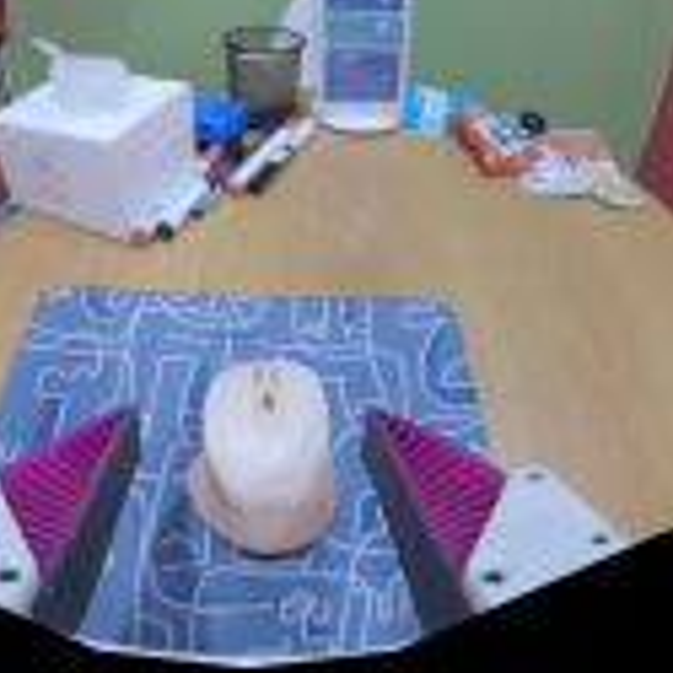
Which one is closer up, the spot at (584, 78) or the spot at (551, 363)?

The spot at (551, 363).

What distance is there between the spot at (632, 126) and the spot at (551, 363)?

Approx. 1612 millimetres.

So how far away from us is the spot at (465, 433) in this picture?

Approx. 279 millimetres.

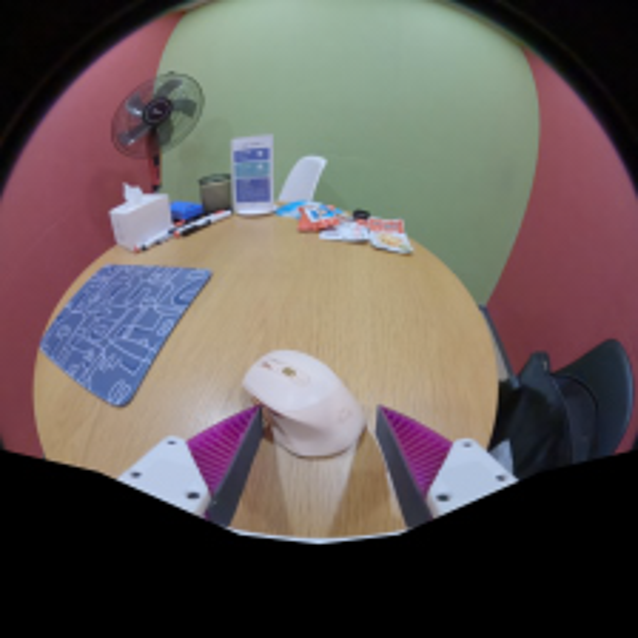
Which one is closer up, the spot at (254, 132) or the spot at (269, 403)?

The spot at (269, 403).

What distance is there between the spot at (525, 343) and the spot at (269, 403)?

Approx. 1533 millimetres.

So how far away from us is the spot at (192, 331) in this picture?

Approx. 267 millimetres.

